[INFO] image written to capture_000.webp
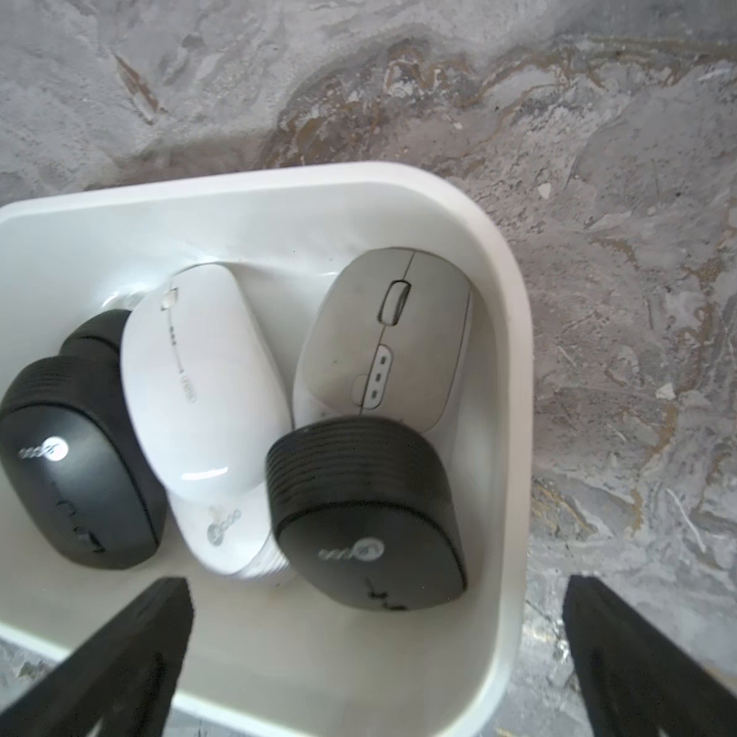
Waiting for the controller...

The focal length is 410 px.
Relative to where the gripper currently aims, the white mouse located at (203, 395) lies 0.068 m to the left and 0.008 m up.
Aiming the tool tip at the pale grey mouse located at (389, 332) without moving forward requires 0.002 m to the right and 0.030 m up.
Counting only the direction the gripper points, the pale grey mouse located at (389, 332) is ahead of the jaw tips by 0.077 m.
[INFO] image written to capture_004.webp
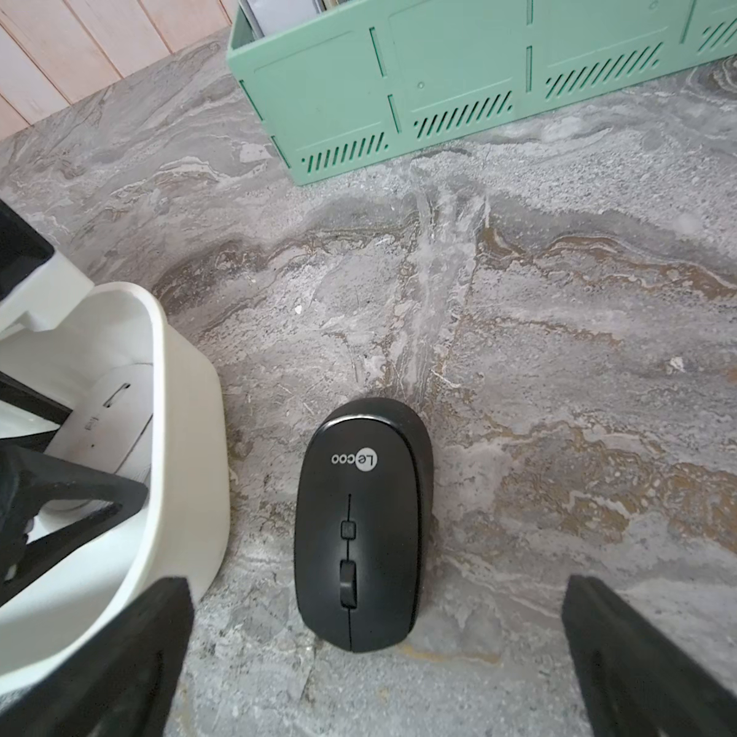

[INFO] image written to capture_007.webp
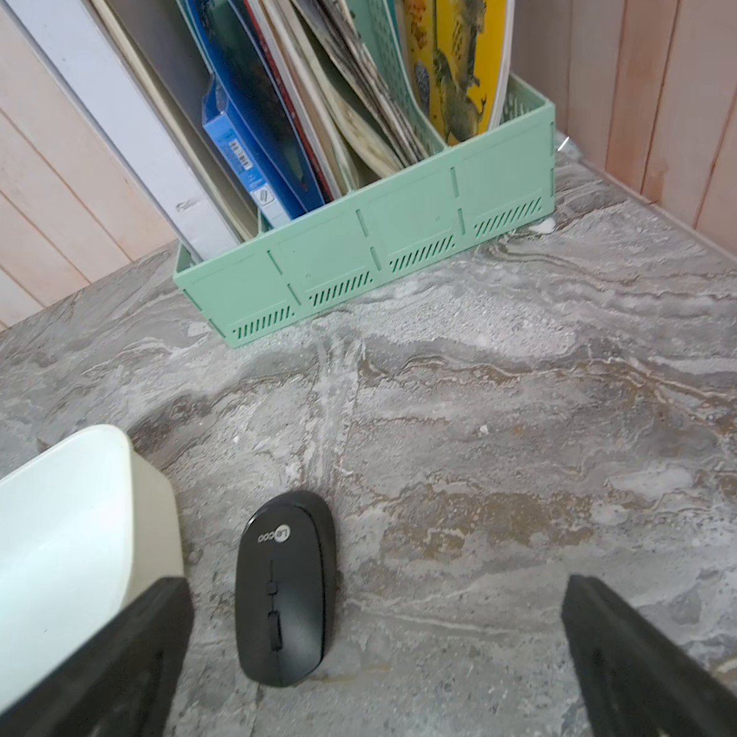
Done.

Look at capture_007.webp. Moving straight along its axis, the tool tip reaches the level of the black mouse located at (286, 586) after 0.093 m.
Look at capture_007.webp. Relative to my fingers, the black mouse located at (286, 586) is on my left.
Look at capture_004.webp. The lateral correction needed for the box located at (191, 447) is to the left.
